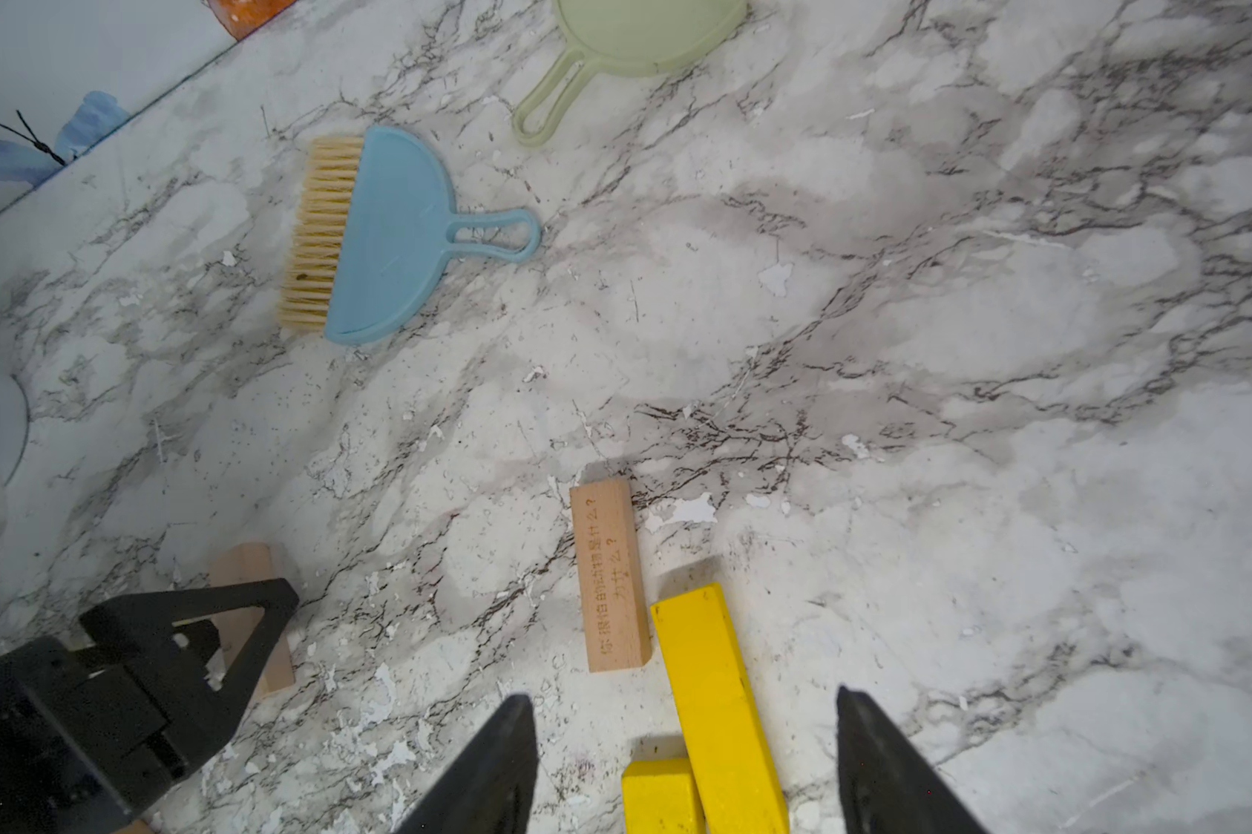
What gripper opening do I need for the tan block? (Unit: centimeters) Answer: 2.8
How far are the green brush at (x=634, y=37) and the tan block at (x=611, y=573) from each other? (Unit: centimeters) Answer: 25.6
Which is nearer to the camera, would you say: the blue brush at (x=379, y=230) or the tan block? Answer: tan block
